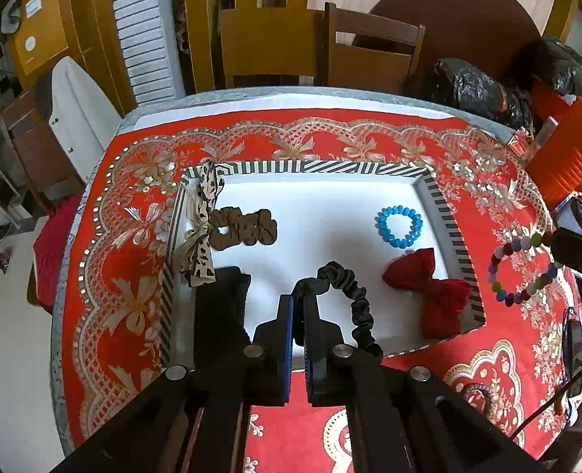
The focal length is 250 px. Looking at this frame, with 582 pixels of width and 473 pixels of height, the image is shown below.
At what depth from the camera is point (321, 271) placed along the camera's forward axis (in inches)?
5.64

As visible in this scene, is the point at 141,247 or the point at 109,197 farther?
the point at 109,197

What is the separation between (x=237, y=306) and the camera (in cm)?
21.8

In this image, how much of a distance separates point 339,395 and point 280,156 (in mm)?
331

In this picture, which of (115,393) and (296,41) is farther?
(296,41)

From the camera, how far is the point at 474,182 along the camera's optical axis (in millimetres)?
366

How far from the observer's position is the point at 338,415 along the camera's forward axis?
0.621ft

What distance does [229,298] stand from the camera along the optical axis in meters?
0.21

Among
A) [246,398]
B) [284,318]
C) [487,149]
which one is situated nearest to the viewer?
[246,398]

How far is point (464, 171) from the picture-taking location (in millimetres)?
377

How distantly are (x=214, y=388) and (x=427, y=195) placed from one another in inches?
13.57

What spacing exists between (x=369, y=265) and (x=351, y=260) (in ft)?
0.07

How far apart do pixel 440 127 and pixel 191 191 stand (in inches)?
20.41

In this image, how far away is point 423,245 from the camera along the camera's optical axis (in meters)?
0.29

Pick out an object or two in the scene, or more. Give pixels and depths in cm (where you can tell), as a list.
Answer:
- white striped-rim tray (437, 196): 29.4 cm
- black fabric scrunchie (356, 303): 14.3 cm
- multicoloured bead bracelet (518, 268)

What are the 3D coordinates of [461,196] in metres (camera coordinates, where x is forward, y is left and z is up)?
(0.342, -0.283, 0.068)

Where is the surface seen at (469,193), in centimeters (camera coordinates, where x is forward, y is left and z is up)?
(34.9, -31.1, 7.7)

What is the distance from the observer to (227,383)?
64mm
